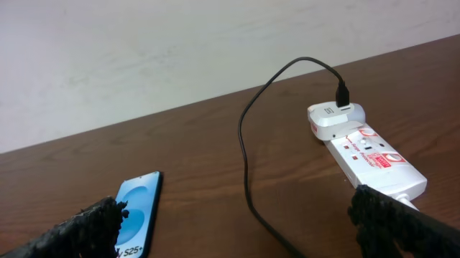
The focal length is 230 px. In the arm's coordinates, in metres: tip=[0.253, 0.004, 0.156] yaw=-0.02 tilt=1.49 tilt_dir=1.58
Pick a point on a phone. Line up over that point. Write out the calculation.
Phone: at (139, 190)
Where the gripper would land: below the picture
Offset right in the picture ≈ -0.191 m
Offset up in the picture ≈ 0.213 m
Picture right, in the arm's axes = (cos(yaw), sin(yaw)) = (cos(-0.02), sin(-0.02)) = (1.000, -0.020)
Picture up, in the arm's axes = (-sin(yaw), cos(yaw)) = (0.020, 1.000)
Move = offset right * picture right + offset up * picture up = -0.191 * (1.000, -0.020) + 0.213 * (0.020, 1.000) = (-0.187, 0.217) m
Goal = tip + move = (0.253, 0.004) + (-0.187, 0.217) = (0.066, 0.221) m
Length of the move = sqrt((-0.187)^2 + 0.217^2) = 0.286 m
Lined up already (within 0.02 m)? 0.286 >= 0.02, so no
